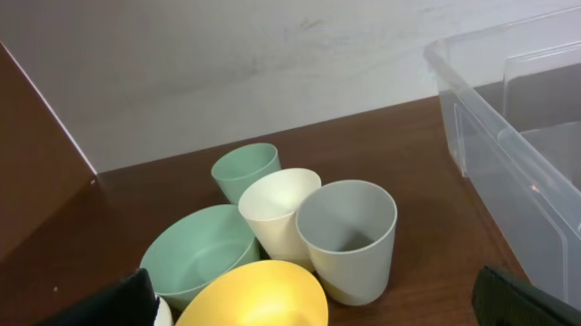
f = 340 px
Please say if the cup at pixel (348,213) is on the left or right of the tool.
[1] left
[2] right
2
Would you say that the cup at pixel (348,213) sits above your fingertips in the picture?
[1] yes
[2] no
1
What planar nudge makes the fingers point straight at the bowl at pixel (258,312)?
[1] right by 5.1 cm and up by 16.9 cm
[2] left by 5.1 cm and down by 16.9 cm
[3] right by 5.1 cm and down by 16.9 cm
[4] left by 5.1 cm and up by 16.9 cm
2
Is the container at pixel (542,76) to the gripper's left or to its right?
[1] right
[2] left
1
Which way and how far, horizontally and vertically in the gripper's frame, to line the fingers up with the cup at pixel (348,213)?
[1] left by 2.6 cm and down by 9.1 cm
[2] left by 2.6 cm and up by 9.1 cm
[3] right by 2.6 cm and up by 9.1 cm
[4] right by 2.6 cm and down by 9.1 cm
4
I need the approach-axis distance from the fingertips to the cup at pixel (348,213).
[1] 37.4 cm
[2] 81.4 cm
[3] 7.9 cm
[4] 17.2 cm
4
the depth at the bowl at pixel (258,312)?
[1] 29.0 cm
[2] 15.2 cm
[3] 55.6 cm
1
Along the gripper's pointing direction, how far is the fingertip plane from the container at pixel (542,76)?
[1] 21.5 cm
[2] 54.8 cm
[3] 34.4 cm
3
